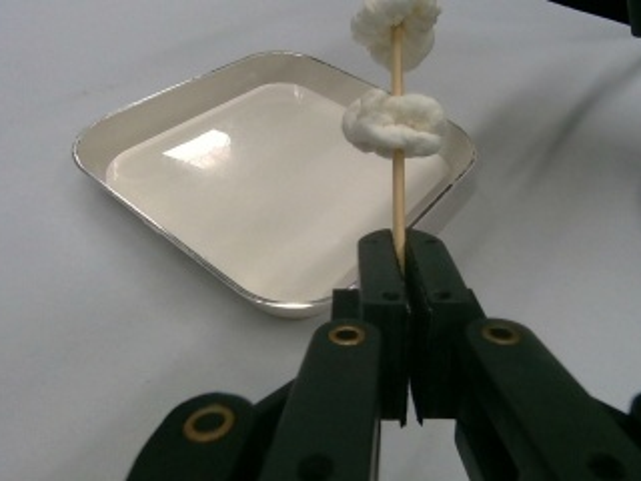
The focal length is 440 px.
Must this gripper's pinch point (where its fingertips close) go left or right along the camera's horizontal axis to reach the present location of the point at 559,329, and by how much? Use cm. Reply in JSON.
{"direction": "right", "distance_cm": 7.9}

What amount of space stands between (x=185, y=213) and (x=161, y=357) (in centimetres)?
6.9

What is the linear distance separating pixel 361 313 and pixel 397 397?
0.054ft

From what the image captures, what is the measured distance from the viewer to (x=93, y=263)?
180mm

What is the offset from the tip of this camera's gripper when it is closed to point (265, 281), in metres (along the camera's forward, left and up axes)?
(0.063, 0.039, -0.009)

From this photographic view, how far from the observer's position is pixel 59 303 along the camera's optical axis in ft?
0.546

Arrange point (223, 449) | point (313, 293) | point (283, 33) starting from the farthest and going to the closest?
point (283, 33) → point (313, 293) → point (223, 449)

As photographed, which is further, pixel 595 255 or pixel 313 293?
pixel 595 255

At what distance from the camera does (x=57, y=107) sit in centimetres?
25.0

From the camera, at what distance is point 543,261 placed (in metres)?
0.193

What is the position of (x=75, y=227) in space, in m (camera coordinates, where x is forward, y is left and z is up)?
(0.192, 0.104, 0.005)

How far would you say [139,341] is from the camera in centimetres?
15.8

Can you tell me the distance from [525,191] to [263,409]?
208mm

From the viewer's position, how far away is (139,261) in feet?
0.595

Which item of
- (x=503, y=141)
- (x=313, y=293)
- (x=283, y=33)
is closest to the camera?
(x=313, y=293)

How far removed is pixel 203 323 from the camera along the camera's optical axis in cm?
16.3

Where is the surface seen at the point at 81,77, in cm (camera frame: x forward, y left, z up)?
(27.3, 14.5, 9.9)

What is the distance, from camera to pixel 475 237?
0.660ft

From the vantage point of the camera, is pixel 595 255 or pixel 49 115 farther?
pixel 49 115

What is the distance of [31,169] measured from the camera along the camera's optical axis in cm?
21.5

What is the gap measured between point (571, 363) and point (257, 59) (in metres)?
0.233

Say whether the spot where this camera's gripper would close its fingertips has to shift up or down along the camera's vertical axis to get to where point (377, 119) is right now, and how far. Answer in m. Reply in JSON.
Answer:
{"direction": "up", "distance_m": 0.042}

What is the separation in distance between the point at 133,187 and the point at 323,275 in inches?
3.96

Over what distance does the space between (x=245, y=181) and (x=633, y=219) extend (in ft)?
0.661

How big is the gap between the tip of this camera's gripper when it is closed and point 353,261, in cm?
7.2

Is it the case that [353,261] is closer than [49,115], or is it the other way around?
[353,261]

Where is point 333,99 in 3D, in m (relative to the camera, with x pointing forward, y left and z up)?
(0.268, -0.008, 0.087)
